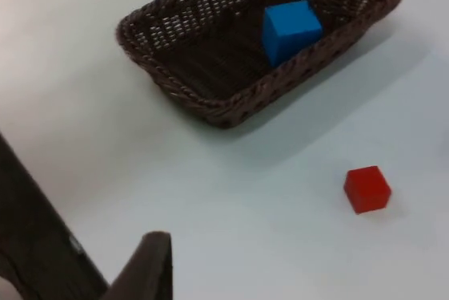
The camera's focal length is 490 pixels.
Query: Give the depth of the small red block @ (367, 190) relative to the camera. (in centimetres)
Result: Maybe 42.9 cm.
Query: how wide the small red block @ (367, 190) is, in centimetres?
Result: 3.6 cm or so.
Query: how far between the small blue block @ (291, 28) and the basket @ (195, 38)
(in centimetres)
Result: It comes to 13.3 cm.
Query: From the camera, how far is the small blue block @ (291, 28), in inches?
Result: It's roughly 20.7 in from the lens.
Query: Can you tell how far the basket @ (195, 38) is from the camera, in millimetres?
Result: Its depth is about 609 mm.
